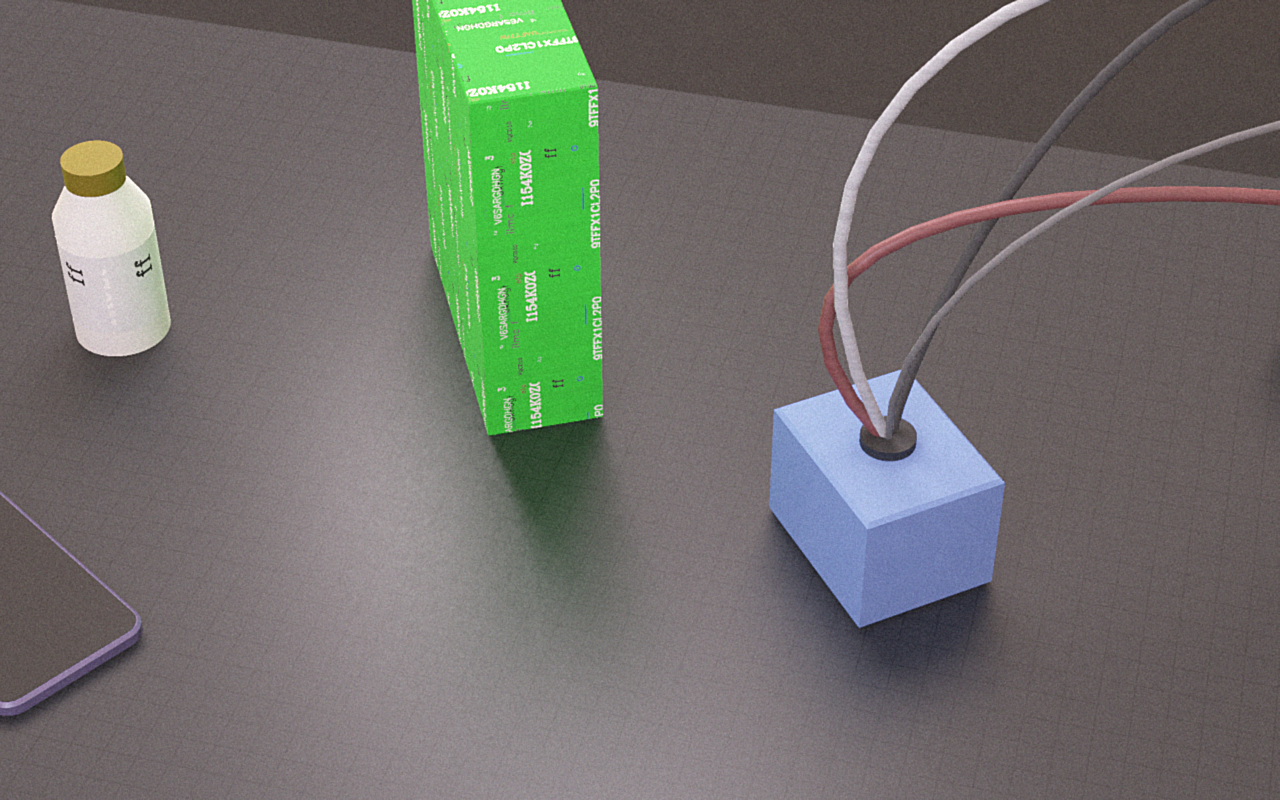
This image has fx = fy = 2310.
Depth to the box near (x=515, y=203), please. 104.8 cm.
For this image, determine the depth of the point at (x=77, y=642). 101.8 cm.
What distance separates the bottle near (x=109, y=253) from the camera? 113.9 cm.
